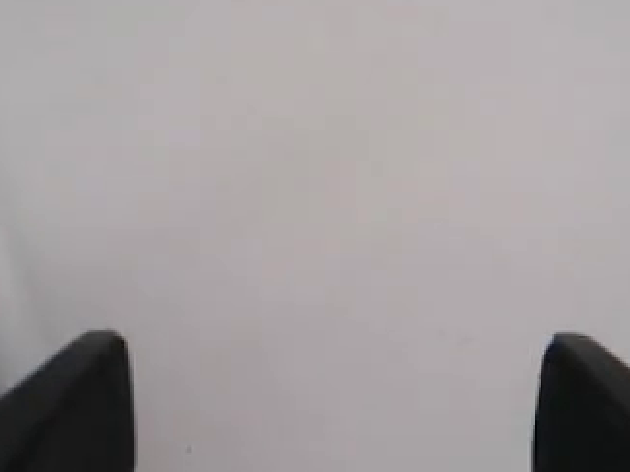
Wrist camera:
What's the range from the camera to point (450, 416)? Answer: 9.3 inches
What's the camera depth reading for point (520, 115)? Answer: 10.5 inches
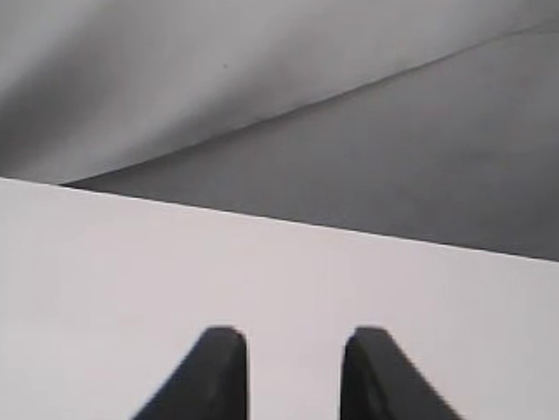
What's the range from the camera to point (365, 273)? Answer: 25.5 inches
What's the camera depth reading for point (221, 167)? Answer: 40.6 inches
